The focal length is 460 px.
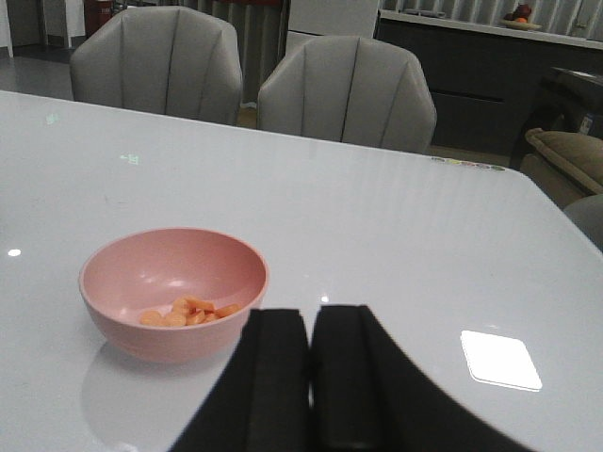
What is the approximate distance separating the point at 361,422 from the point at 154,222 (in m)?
0.486

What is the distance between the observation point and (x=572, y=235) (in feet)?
2.075

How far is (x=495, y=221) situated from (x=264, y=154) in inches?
14.90

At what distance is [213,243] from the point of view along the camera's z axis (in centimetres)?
41.0

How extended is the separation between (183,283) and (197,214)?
16.7 centimetres

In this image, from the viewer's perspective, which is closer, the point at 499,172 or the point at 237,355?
the point at 237,355

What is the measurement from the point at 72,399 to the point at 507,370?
32.6 centimetres

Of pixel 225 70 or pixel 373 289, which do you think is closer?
pixel 373 289

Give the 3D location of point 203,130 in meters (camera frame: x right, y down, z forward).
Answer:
(-0.191, -0.162, 0.871)

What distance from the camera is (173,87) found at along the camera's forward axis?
132.1cm

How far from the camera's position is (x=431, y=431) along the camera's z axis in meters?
0.070

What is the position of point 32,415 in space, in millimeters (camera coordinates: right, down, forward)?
(-170, 125, 290)

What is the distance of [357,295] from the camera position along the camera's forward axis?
17.58 inches

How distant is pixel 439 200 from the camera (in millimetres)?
692

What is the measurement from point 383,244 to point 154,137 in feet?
1.531

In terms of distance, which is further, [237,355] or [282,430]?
[237,355]

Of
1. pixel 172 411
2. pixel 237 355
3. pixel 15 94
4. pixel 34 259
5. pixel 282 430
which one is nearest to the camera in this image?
pixel 282 430

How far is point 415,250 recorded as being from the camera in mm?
544

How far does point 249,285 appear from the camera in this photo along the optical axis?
0.388 m

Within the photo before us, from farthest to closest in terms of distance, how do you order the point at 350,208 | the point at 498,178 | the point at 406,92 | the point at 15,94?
the point at 406,92 > the point at 15,94 > the point at 498,178 > the point at 350,208

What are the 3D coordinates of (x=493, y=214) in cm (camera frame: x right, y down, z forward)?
(27.1, -0.3, 66.7)

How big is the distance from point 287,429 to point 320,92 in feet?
4.066

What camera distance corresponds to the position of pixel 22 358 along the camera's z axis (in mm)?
330
